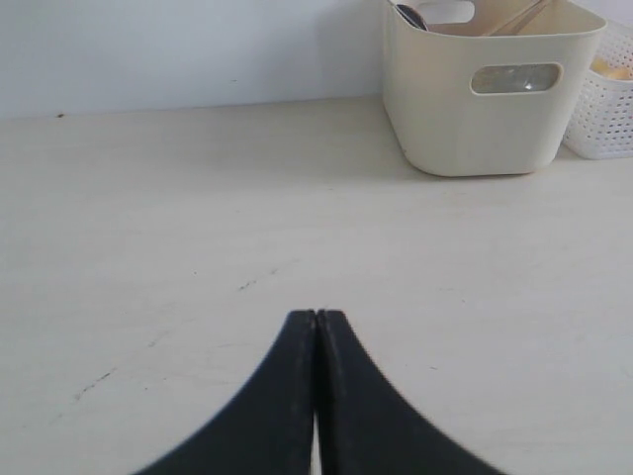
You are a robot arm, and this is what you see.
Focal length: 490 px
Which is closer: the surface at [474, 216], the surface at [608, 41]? The surface at [474, 216]
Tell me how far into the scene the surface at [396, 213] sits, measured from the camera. 44.8 centimeters
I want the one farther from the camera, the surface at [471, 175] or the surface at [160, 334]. The surface at [471, 175]
